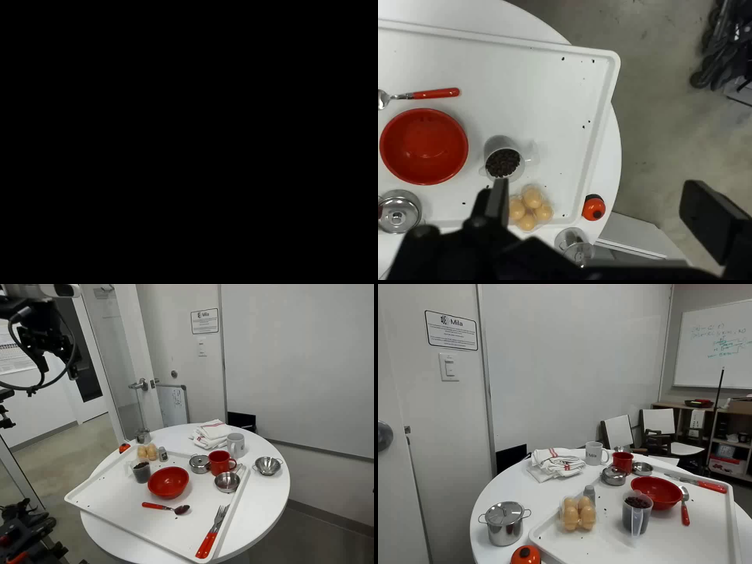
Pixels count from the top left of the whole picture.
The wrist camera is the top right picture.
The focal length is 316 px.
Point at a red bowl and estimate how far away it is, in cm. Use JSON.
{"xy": [423, 147], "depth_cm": 64.8}
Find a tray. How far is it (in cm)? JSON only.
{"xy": [538, 99], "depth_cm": 67.8}
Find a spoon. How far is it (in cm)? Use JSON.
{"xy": [407, 96], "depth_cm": 60.5}
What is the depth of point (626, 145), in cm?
172.2
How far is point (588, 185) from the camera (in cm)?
78.7
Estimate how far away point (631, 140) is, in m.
1.71
